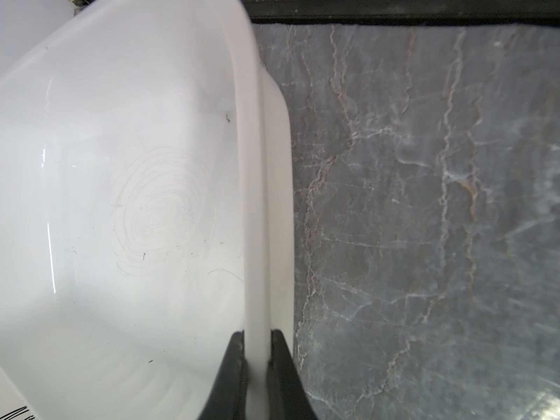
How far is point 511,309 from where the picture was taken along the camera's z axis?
108 millimetres

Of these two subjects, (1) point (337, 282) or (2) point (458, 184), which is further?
(1) point (337, 282)

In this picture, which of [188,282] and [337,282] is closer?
[337,282]

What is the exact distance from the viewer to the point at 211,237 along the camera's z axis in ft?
0.51

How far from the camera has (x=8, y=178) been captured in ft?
0.62

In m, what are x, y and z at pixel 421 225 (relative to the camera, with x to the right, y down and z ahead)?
(0.066, 0.007, 0.118)

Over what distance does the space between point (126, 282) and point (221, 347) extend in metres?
0.10

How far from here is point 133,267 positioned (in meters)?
0.18

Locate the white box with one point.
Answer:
(254, 145)

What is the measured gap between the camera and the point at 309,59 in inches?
5.27

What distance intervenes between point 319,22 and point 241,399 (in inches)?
6.41

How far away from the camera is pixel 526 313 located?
4.19 inches

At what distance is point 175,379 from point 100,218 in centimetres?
13.9

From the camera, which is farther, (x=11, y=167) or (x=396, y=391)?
(x=11, y=167)

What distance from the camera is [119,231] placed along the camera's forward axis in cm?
18.6

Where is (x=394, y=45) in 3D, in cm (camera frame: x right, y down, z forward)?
(5.4, -7.3, 11.8)

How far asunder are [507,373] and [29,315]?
1.158 ft

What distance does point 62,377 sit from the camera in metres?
0.17
